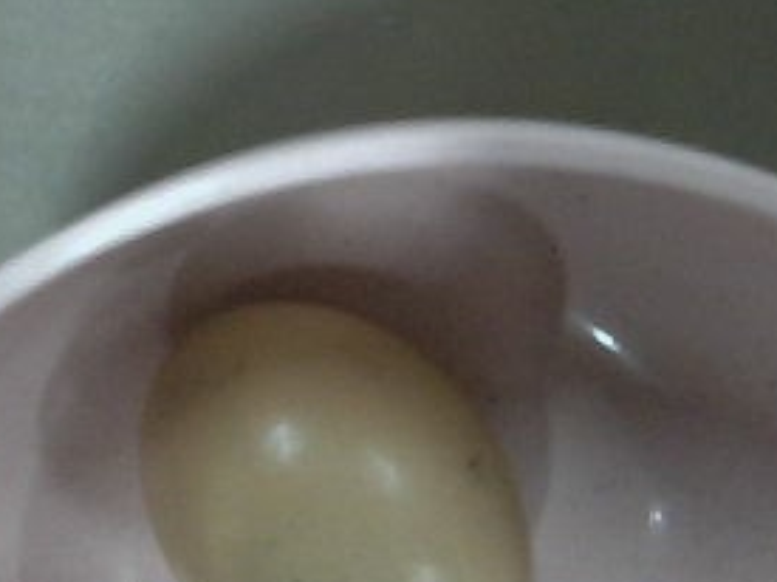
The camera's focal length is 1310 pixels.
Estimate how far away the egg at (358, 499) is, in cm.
16.8
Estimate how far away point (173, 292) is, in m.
0.17
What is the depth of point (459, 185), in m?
0.17
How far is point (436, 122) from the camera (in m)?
0.18
